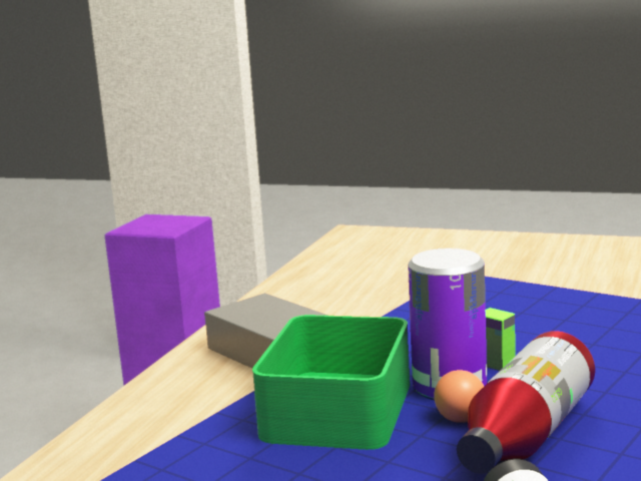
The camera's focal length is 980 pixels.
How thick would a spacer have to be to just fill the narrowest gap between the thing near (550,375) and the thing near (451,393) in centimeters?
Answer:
0.7 cm
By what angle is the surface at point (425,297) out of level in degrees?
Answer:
90°
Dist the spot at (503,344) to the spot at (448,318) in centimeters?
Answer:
9.9 cm
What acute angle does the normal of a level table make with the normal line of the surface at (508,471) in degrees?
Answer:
18°
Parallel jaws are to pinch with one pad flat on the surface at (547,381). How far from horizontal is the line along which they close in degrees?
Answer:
49°
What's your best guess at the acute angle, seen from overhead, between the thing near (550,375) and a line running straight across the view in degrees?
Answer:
57°
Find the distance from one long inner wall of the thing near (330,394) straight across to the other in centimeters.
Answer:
10.3 cm
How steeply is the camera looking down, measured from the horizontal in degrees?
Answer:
16°
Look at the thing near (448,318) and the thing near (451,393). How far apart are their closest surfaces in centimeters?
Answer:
1.0 cm
